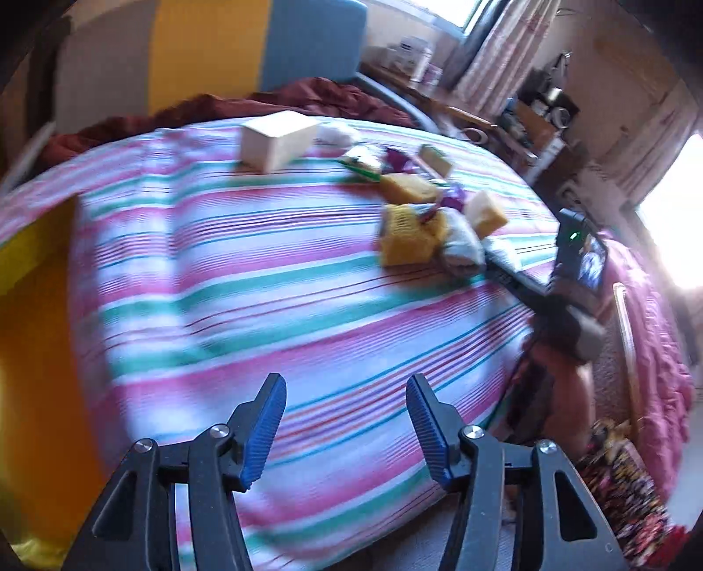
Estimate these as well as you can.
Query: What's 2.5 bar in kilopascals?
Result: 250 kPa
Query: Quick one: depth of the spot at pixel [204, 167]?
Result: 26 centimetres
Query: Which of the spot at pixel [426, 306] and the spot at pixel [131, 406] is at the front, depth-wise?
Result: the spot at pixel [131, 406]
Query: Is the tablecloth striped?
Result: Yes, it is
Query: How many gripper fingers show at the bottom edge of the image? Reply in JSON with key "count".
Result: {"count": 2}
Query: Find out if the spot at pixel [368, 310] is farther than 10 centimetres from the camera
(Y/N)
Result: Y
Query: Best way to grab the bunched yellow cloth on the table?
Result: Pinch a raised fold from above
